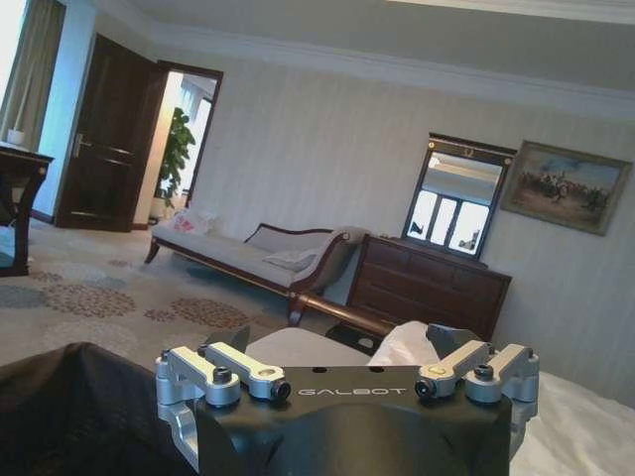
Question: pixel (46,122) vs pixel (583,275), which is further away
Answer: pixel (46,122)

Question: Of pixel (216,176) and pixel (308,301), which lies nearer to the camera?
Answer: pixel (308,301)

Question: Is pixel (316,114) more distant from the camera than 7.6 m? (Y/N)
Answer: N

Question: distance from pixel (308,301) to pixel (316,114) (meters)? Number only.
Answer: 2.52

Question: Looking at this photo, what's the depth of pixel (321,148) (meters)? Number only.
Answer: 3.96

